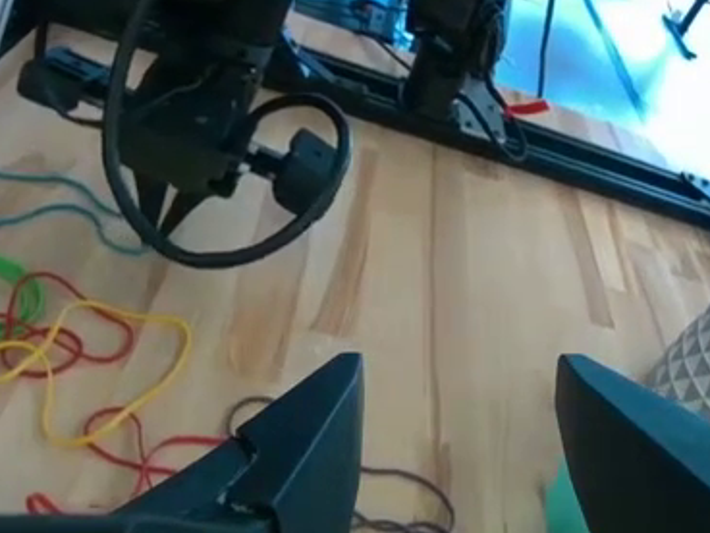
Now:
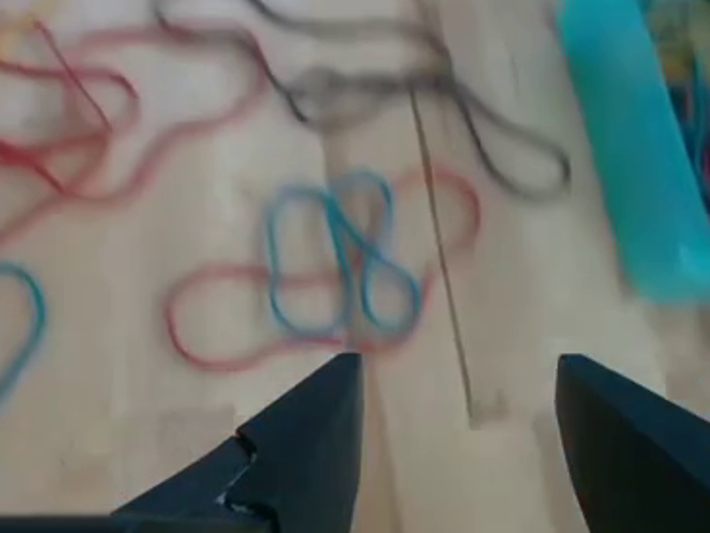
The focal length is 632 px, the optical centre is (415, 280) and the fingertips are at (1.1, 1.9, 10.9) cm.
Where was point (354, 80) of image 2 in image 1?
[370, 520]
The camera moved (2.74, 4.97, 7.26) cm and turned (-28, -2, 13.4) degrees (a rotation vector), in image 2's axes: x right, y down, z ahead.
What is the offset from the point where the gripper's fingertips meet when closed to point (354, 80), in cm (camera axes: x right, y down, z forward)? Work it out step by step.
Match in image 1: (370, 520)
Lens distortion: small
Corrected for the turn = (370, 520) rotated by (28, 2, -13.4) degrees = (413, 204)
Shift in y = 204 - 80 = 124 px
Pixels from centre = 204 - 280 = -76 px
Depth = (focal length * move down - pixels from centre * move ahead) / shift = (632 * 4.97 - (-76) * 7.26) / 124 = (3141.04 - (-551.76)) / 124 = 3692.8 / 124 = 29.8 cm
Right of the camera = (x - centre x) * depth / focal length = (354 - 415) * 29.8 / 632 = -2.9 cm
Down from the camera = (y - centre y) * depth / focal length = (80 - 280) * 29.8 / 632 = -9.4 cm
From the fingertips = (right, down, depth) - fingertips = (-2.9, -9.4, 29.8) - (1.1, 1.9, 10.9) = (-4.0, -11.3, 18.9) cm
Would closing now pinch that exact spot? no
